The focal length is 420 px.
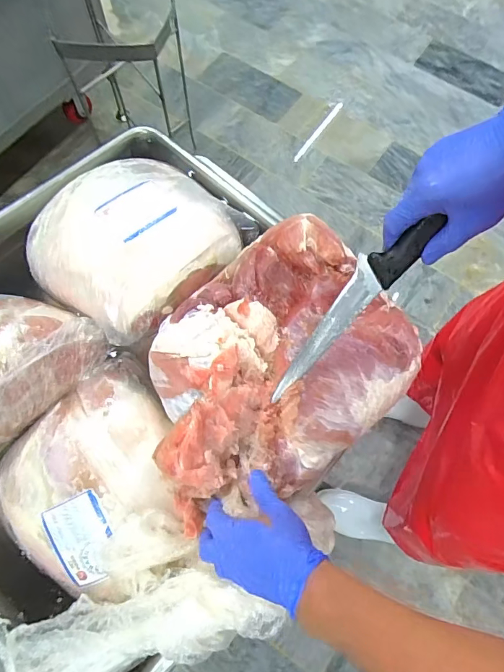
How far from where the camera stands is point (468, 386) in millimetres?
638

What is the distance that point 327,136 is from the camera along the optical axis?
5.093 ft

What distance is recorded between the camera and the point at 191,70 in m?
1.658

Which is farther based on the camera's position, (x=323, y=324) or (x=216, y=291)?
(x=216, y=291)

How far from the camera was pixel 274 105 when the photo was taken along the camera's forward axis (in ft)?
5.313

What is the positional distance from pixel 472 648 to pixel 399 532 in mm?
668

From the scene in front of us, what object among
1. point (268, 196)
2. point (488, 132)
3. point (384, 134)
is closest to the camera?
point (488, 132)

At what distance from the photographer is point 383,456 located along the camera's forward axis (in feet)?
3.929

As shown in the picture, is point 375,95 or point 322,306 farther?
point 375,95

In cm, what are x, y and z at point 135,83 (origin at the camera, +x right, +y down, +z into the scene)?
(-43.7, -94.5, 156.1)

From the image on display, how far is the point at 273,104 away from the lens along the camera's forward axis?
1.619 metres

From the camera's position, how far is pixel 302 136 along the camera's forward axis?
1601mm

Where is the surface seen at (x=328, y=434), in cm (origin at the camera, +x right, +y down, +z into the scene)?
(9.4, 12.0, 50.9)

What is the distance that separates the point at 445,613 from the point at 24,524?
1.102 meters

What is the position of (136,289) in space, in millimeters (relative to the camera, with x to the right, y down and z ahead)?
(-164, -66, 590)

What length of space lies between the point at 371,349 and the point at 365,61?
5.536 feet

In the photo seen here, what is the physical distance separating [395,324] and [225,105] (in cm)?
141.3

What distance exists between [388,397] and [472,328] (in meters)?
0.327

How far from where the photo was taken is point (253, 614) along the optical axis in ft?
1.501

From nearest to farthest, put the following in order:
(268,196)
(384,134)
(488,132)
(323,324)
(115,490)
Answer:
(488,132), (323,324), (115,490), (268,196), (384,134)

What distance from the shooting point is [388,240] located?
42.3 centimetres

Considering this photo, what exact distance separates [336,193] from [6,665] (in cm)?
144.1

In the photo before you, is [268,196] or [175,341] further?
[268,196]
